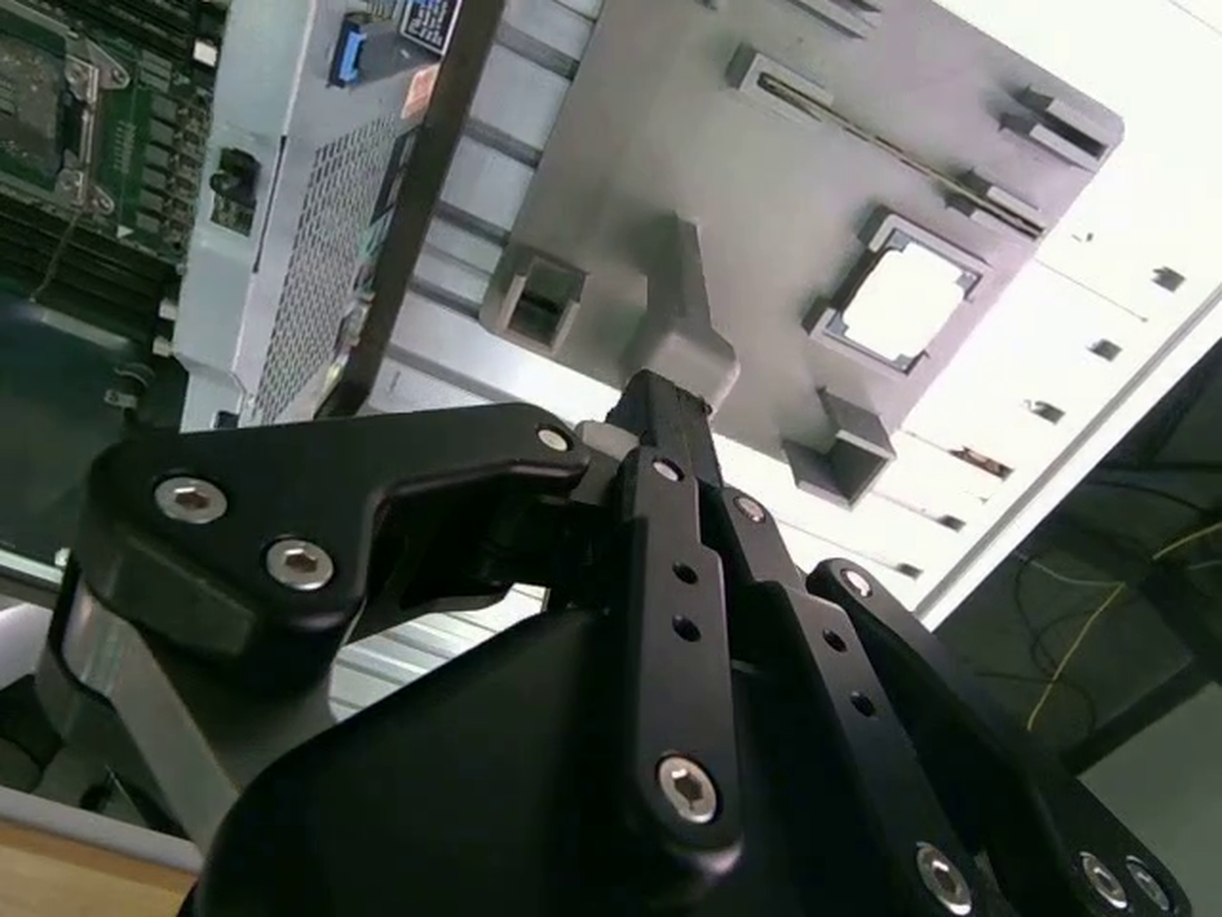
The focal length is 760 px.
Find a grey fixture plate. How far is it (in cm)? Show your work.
Position in the image: (655, 138)
Edges: (565, 102), (999, 293)
Apparent size = √((999 − 565)² + (293 − 102)²) = 474 px
Physical size ≈ 21.5 cm
Depth = focal length × physical size / apparent size = 760 × 21.5 / 474 = 34.5 cm
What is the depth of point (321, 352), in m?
0.309
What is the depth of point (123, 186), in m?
0.328
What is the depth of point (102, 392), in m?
0.335
